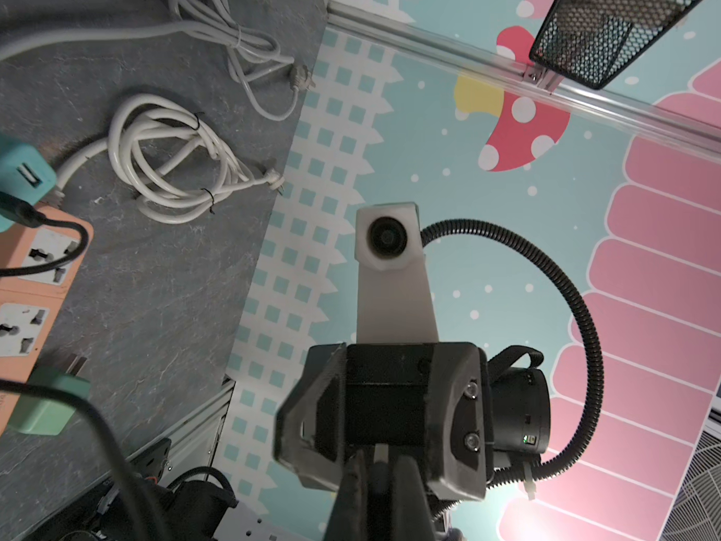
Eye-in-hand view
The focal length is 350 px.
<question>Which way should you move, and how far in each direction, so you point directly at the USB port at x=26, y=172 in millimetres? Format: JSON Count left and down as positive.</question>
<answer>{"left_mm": 173, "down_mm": -56}</answer>
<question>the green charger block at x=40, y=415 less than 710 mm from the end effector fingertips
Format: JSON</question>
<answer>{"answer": true}</answer>
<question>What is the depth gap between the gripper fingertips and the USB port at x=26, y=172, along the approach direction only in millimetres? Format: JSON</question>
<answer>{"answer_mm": 114}</answer>
